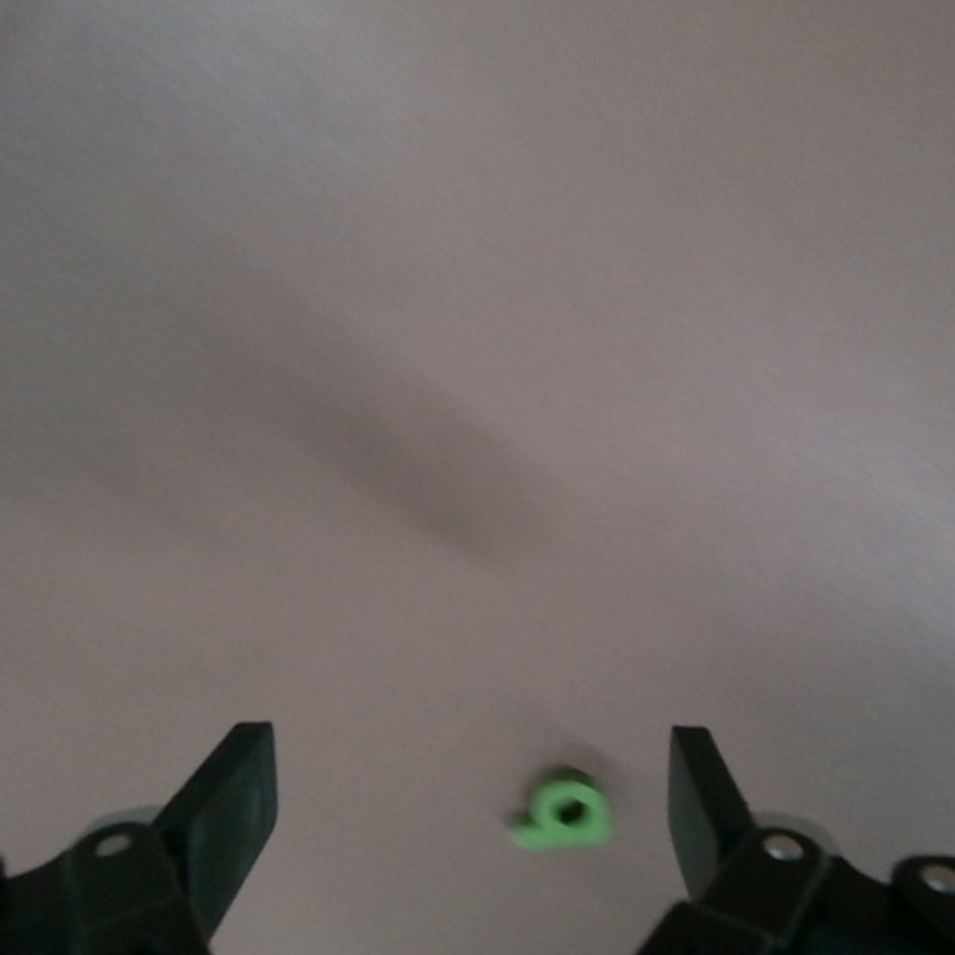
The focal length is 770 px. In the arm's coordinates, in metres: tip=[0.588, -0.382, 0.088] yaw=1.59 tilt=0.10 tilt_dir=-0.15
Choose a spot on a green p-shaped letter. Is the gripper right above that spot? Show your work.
Green p-shaped letter: at (568, 814)
Spot straight below the gripper: (493, 621)
Offset right in the picture ≈ 0.024 m
Offset up in the picture ≈ -0.070 m
Picture right, in the arm's axes = (cos(yaw), sin(yaw)) = (cos(1.59), sin(1.59)) = (-0.019, 1.000)
Picture up, in the arm's axes = (-sin(yaw), cos(yaw)) = (-1.000, -0.019)
Move = offset right × picture right + offset up × picture up = 0.024 × (-0.019, 1.000) + (-0.070) × (-1.000, -0.019) = (0.070, 0.025) m
Target = tip + move = (0.588, -0.382) + (0.070, 0.025) = (0.658, -0.357) m
Length of the move = √(0.070² + 0.025²) = 0.074 m
Lined up (within 0.02 m)? 0.074 ≥ 0.02, so no
